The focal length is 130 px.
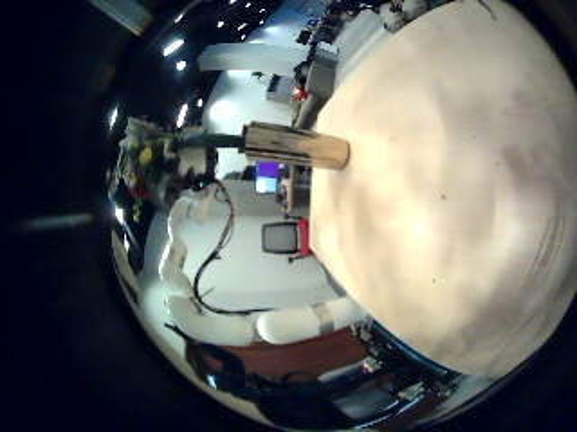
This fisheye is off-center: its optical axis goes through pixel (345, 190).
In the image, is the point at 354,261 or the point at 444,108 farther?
the point at 354,261

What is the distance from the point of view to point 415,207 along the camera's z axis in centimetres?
20.9

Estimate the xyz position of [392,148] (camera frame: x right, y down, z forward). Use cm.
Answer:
(9.2, -8.5, 25.9)

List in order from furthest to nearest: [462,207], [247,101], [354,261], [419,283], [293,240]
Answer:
[247,101], [293,240], [354,261], [419,283], [462,207]

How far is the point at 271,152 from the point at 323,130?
37.5 cm

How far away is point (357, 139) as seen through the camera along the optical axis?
36.7 centimetres

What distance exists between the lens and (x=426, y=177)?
19.5 centimetres

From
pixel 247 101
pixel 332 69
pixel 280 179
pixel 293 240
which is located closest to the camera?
pixel 293 240

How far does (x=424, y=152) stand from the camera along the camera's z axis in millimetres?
199

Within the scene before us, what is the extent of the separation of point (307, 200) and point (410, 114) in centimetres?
245.8

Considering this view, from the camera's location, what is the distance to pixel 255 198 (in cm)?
211.1

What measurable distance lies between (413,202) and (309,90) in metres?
2.841

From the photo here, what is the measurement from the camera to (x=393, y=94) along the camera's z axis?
0.833 ft

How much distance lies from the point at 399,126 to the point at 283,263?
2429 millimetres

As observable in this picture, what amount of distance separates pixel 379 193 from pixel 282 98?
4.526m

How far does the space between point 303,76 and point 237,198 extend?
2829 millimetres

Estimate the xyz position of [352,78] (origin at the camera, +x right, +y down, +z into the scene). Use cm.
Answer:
(2.1, -42.4, 41.8)

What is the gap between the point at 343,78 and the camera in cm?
207.7

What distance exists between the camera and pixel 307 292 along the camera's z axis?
1.721m

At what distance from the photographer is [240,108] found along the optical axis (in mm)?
2901

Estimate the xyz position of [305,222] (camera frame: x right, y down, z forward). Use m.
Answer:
(-0.553, 0.431, 1.743)

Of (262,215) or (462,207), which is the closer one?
(462,207)
